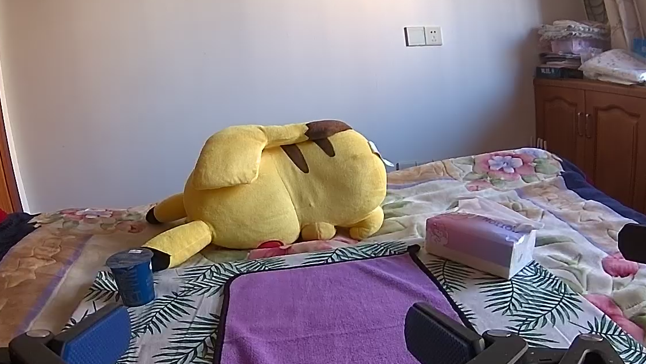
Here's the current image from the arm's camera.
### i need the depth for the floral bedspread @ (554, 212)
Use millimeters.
751 millimeters

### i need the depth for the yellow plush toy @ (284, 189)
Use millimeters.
781 millimeters

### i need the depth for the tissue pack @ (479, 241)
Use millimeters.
552 millimeters

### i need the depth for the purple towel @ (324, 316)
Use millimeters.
504 millimeters

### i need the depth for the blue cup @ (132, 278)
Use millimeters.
563 millimeters

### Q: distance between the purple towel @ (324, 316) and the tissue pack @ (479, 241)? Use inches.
9.8 inches

